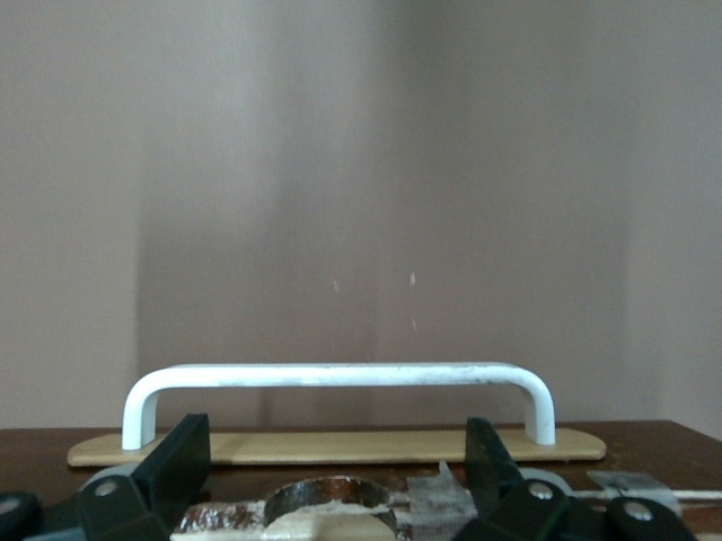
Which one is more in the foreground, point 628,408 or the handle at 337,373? the handle at 337,373
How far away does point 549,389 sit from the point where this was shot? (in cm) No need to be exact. 32cm
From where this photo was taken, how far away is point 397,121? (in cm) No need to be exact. 32cm
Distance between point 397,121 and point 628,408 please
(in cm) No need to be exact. 27cm
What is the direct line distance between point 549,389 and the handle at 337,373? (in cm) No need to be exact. 20cm
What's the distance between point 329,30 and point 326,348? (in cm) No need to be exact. 23cm
